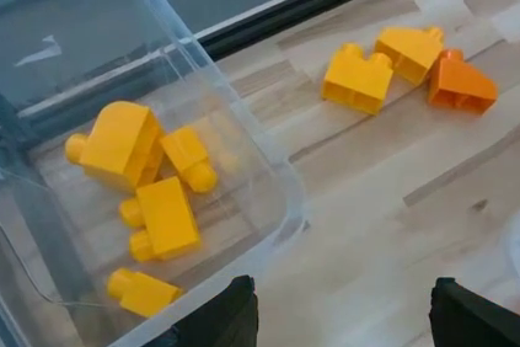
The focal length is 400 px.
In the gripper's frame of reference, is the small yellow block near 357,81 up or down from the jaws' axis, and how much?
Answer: Up 5.4 cm
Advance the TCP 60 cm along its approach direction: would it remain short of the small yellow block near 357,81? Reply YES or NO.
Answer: NO
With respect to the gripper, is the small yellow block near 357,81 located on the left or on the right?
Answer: Right
